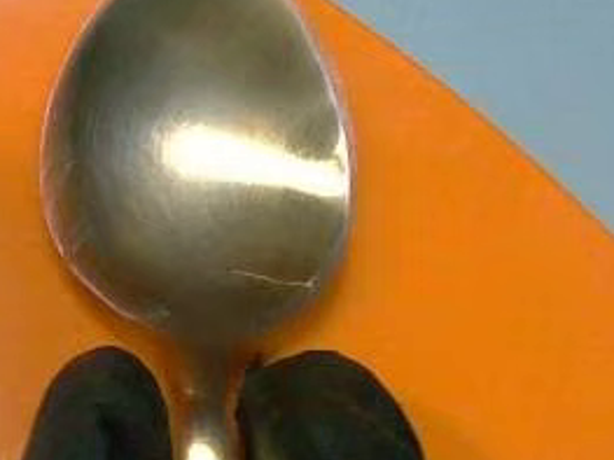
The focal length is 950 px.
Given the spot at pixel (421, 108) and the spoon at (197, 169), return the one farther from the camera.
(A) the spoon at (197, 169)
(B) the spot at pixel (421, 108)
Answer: (B)
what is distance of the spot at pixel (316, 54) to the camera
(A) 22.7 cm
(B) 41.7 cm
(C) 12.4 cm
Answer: (C)
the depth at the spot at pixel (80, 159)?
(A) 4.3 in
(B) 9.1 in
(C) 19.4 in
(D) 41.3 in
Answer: (A)
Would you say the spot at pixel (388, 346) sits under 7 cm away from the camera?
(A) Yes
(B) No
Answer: (B)
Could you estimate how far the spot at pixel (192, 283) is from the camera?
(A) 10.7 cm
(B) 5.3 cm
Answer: (A)
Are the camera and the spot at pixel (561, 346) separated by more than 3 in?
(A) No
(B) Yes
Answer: (B)
